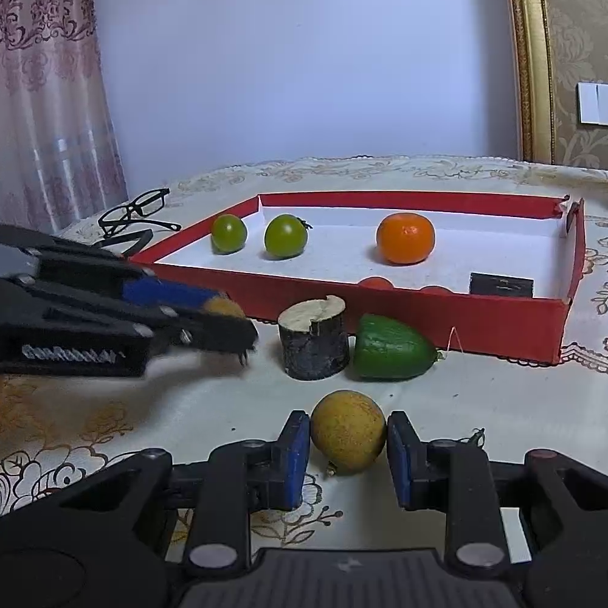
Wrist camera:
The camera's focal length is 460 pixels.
How does the small dark block seen at (482, 285) compare with the yellowish round fruit seen at (347, 419) in distance from the camera? Answer farther or closer. Format: JSON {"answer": "farther"}
Can you confirm whether the yellowish round fruit seen at (347, 419) is wider than 9.5 mm? Format: JSON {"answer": true}
in the image, relative to the yellowish round fruit seen at (347, 419), is the small dark block seen at (482, 285) left or right? Format: JSON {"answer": "right"}
The yellowish round fruit seen at (347, 419) doesn't move. Which direction in the frame, up or down, does the small dark block seen at (482, 285) have to travel to reach it? Format: JSON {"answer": "down"}
